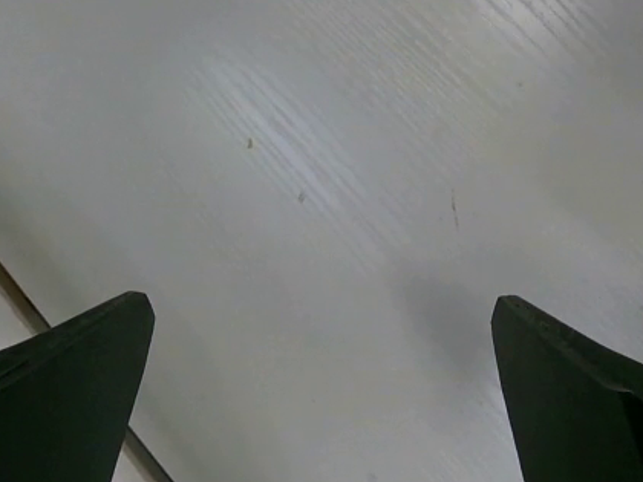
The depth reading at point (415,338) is 10.4 in.
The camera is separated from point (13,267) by 15.3 in.
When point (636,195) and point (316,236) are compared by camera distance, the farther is point (316,236).
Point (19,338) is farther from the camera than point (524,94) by 6.9 in.
